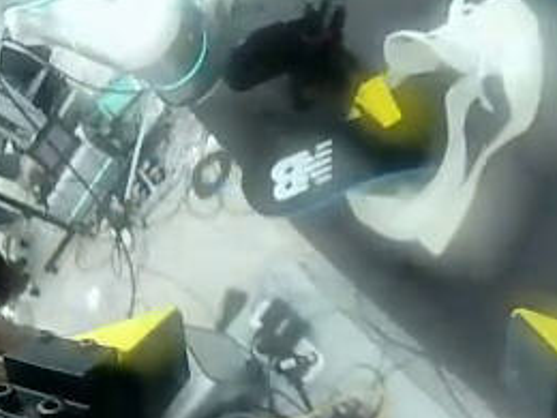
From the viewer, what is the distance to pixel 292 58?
380mm

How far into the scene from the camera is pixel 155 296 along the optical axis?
1805 millimetres

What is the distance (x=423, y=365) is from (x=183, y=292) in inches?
39.26

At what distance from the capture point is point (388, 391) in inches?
40.29

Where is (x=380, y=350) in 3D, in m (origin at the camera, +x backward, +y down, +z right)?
(-1.072, 0.357, 0.242)

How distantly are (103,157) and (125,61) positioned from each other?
1.776 m

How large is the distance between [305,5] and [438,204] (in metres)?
0.207

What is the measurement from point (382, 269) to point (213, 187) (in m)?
1.419

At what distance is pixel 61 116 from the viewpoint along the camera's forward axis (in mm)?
2247

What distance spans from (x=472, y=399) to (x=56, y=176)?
1944 mm

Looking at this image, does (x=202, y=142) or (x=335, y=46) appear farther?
(x=202, y=142)

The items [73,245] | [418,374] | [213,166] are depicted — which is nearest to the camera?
[418,374]

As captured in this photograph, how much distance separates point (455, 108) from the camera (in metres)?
0.336

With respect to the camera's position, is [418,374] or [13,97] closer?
[418,374]

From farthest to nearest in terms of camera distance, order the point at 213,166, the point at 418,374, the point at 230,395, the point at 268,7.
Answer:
the point at 213,166, the point at 230,395, the point at 418,374, the point at 268,7

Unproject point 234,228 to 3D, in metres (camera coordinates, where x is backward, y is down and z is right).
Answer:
(-1.657, 0.071, -0.162)

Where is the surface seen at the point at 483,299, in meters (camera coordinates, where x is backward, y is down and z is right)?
(-0.370, 0.085, 0.179)

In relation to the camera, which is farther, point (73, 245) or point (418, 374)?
point (73, 245)

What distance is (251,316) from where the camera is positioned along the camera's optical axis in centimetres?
133.2

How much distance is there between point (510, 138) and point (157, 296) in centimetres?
163.4

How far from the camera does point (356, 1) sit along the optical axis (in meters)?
0.591

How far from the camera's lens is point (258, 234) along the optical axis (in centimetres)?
157.7

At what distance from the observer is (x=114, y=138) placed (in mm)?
2214
